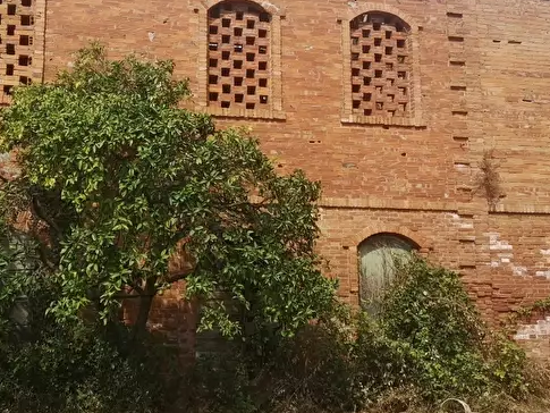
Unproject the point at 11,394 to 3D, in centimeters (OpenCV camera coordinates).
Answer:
(-315, 225, 937)

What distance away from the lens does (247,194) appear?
9.59 metres

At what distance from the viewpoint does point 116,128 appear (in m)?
8.50

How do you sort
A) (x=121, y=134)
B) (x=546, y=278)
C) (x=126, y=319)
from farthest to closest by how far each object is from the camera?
(x=546, y=278) → (x=126, y=319) → (x=121, y=134)

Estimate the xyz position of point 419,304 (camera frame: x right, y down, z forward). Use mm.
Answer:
(1973, 1341, 11133)

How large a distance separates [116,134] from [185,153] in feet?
2.66

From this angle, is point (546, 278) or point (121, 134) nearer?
point (121, 134)

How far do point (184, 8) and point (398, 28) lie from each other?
3.44 meters

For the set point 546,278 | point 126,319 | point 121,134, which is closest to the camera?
point 121,134

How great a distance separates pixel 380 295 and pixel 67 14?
6.00 m

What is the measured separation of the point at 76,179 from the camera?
850cm

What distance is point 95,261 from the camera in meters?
8.33

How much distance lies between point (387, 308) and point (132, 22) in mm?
5438

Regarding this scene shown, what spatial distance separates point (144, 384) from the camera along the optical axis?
32.0 feet

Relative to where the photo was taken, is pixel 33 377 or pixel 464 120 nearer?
pixel 33 377

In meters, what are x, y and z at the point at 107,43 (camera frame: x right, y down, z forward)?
(-2.38, -2.31, 10.91)

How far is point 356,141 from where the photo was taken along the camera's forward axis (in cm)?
1173

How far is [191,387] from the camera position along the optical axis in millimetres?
10317

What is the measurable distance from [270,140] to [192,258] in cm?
290

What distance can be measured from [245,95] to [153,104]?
2692 millimetres

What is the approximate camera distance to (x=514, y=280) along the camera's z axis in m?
12.1

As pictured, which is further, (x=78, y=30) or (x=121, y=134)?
(x=78, y=30)

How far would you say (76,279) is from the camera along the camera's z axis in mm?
8381
